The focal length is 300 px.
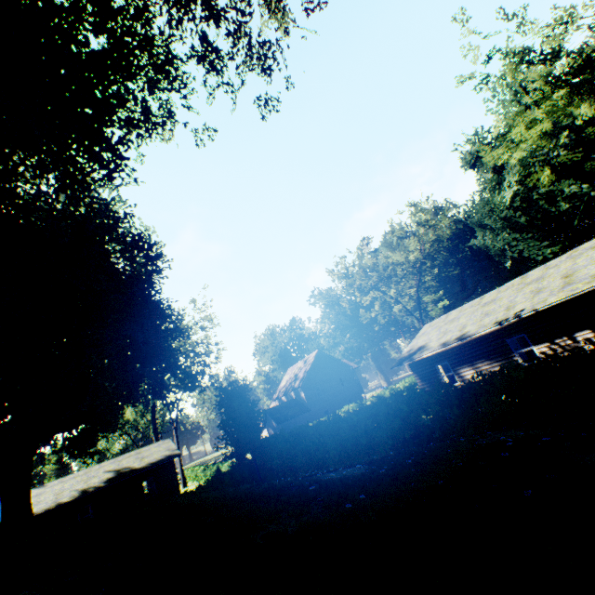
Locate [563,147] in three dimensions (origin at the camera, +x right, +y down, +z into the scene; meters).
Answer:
(37.44, -21.10, 41.81)

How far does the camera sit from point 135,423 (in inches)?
2773

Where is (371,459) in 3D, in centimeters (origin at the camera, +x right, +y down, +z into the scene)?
(178, 390, 715)

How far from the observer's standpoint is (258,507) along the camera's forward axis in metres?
3.15

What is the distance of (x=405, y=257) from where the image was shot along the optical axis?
126 ft

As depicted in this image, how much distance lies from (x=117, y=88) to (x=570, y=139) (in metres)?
54.3

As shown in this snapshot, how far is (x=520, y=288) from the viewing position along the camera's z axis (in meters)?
18.2

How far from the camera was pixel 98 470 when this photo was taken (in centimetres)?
2970

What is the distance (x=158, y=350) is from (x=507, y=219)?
53.7 m

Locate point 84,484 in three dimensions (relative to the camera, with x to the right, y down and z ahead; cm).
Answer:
(-1949, 1711, 2717)

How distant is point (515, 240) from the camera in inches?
2215

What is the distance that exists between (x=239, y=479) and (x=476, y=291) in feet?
243

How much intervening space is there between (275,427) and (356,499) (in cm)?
4241

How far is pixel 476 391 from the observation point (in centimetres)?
905

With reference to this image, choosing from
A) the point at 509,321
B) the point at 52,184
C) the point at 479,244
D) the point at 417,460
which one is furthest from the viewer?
the point at 479,244

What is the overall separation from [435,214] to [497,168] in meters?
13.6

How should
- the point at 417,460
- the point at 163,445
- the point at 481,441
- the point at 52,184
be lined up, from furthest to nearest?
the point at 163,445 → the point at 52,184 → the point at 481,441 → the point at 417,460

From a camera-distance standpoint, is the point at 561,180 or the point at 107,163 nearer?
the point at 107,163

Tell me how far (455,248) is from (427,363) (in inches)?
1927

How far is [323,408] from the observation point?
44.2 metres

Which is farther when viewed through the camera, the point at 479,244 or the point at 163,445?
the point at 479,244

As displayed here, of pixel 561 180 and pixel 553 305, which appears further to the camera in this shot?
pixel 561 180

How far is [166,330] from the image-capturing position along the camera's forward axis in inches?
1108
